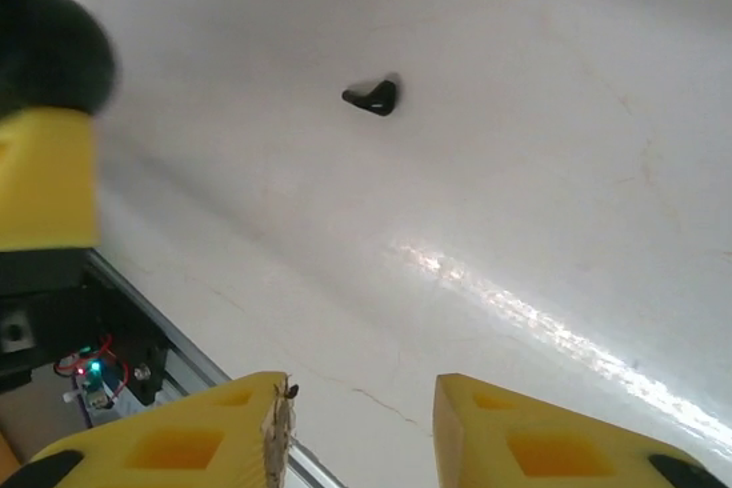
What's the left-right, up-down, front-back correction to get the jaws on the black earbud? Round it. right 0.00 m, up 0.01 m and forward 0.17 m
